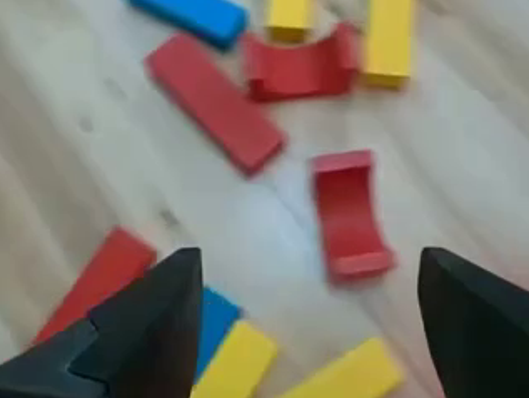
Query: A mislabeled point sits on the red block near (186,71) although it was supposed to mark the yellow oblong block near (289,20). Is the mistake an offset to the right or left? Format: JSON
Result: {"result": "left"}
Query: Taking x as the pixel column, increasing rightward, which object would argmin over x return: the red block near (186,71) or the yellow oblong block near (289,20)? Format: JSON
Result: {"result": "the red block"}
